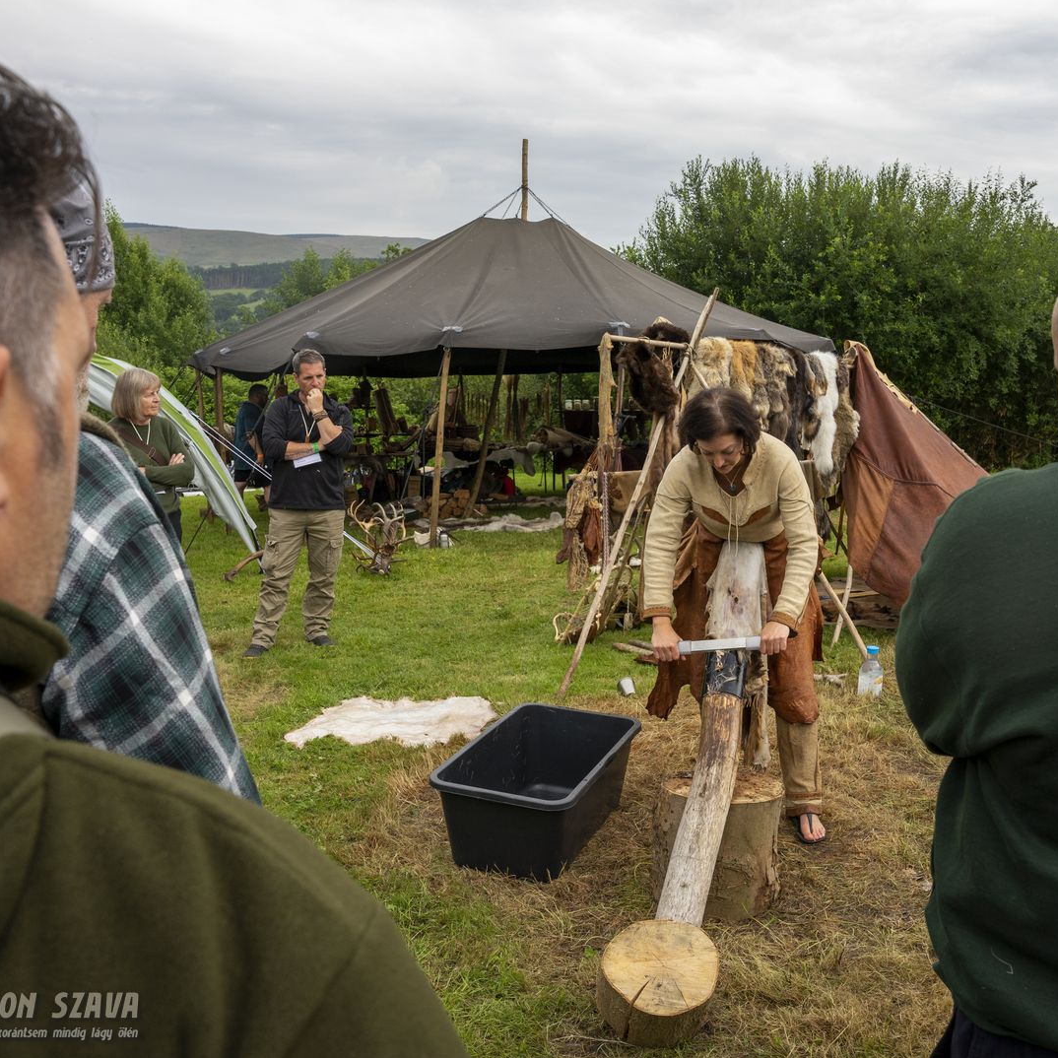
(1) Please tell me the depth of the wooden log on stump located at (673, 943) as seen from the camera.
a. 2.67 metres
b. 1.36 metres
Solution: a.
(2) Is the point at (31, 816) more distant from the camera than 0.42 metres?
a. Yes
b. No
Solution: a.
(3) Work out how far the wooden log on stump located at (673, 943) is from the point at (757, 818).
a. 0.92 metres
b. 0.47 metres
Solution: b.
(4) Checking: how far is the point at (31, 816) from the point at (80, 586)?
a. 0.46 metres
b. 2.16 metres
c. 4.68 metres
d. 1.00 metres
Solution: a.
(5) depth of the point at (757, 818) relative to the point at (80, 586), how much more
a. 0.53 metres
b. 0.92 metres
c. 1.58 metres
d. 0.31 metres
Solution: c.
